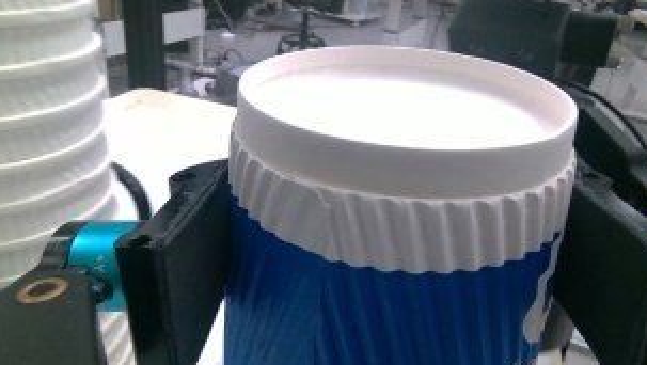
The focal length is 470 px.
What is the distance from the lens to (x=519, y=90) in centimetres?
8.9

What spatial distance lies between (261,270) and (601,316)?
2.30 inches

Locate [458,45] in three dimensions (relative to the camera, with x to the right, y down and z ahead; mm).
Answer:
(50, -50, 169)

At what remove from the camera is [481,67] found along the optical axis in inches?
3.78

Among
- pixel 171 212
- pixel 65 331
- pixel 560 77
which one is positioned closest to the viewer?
pixel 65 331

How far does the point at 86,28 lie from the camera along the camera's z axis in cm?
16.0

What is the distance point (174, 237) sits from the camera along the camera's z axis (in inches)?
2.87

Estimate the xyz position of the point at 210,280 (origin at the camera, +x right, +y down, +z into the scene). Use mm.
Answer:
(-20, 18, 85)

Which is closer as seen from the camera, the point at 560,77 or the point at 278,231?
the point at 278,231

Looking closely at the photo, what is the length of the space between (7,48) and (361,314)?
13.0cm

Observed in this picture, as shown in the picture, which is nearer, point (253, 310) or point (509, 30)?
point (253, 310)

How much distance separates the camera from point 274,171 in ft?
0.230

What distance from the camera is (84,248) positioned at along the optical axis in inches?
3.08

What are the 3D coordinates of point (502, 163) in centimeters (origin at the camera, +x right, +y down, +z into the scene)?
(2.5, -0.3, 6.4)

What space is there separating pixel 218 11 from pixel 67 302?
3855 mm

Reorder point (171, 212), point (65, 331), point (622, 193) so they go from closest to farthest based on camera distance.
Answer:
point (65, 331)
point (171, 212)
point (622, 193)

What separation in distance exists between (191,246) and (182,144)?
1.593ft

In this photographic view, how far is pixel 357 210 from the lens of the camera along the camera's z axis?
0.065m

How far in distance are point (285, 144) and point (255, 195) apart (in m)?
0.011

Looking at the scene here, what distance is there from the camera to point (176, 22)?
8.208ft

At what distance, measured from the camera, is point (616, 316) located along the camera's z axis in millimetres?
73

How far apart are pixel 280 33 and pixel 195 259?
3778 mm
